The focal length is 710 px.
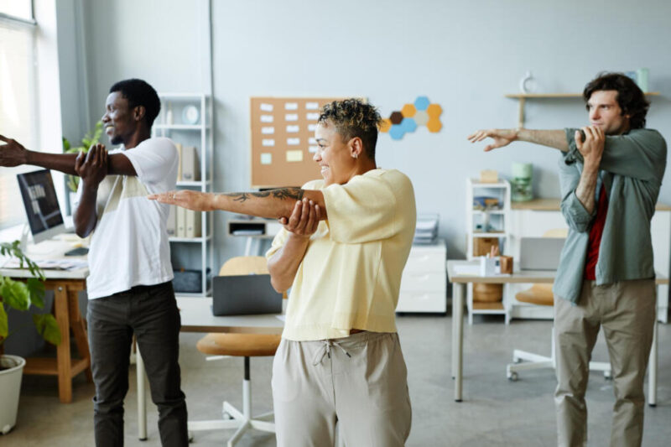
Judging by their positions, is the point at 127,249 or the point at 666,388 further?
the point at 666,388

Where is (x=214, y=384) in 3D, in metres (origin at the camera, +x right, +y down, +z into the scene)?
(-0.73, 0.97, 4.25)

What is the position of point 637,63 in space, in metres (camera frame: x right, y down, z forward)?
(2.52, -1.34, 5.91)

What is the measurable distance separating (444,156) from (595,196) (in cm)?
347

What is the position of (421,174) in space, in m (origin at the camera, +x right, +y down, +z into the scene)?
(0.75, -0.43, 6.19)

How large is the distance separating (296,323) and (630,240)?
1526 millimetres

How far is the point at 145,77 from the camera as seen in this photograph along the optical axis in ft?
20.5

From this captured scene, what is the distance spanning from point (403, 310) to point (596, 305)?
3.12 meters

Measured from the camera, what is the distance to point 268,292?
3.21 meters

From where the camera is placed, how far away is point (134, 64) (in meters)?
6.25

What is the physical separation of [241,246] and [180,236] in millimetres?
563

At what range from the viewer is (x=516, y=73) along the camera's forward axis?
19.8ft

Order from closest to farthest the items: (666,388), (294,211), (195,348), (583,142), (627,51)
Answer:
(294,211) → (583,142) → (666,388) → (195,348) → (627,51)

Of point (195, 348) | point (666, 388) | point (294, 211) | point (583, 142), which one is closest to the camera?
point (294, 211)

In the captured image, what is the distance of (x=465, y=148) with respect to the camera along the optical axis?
6141 millimetres

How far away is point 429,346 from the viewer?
5.01m

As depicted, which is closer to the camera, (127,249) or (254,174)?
(127,249)

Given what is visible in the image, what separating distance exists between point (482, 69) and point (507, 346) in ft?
7.94

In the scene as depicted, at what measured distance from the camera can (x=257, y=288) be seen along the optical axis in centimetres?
320

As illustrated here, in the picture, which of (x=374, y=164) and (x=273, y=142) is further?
(x=273, y=142)

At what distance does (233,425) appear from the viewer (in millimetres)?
3453

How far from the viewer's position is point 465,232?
6191 mm

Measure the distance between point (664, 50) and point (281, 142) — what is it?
3313 millimetres
